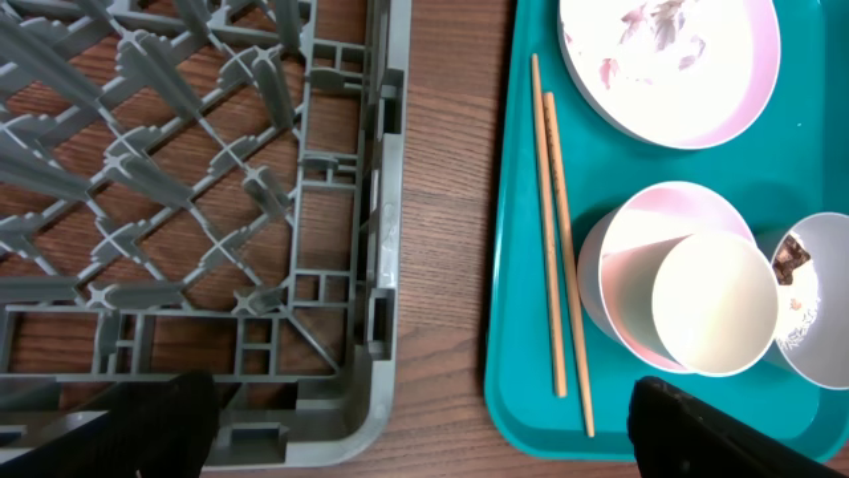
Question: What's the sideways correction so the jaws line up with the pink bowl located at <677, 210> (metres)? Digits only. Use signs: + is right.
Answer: +0.171

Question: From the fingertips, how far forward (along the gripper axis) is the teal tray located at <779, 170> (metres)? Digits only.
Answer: 0.272

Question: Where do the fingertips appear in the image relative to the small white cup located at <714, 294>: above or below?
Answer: below

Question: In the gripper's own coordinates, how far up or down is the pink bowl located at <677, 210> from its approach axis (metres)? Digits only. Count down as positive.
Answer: +0.037

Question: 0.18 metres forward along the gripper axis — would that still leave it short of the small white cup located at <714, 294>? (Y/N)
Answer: N

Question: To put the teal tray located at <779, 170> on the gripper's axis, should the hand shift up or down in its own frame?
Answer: down

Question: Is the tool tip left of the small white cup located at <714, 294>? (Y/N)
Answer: Y

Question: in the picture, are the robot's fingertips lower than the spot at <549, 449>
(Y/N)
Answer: N

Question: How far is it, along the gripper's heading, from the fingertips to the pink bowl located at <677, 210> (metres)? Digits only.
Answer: 0.199

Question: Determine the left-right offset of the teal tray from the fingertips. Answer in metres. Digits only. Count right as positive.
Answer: +0.293

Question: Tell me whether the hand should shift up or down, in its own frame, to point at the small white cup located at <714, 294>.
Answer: down

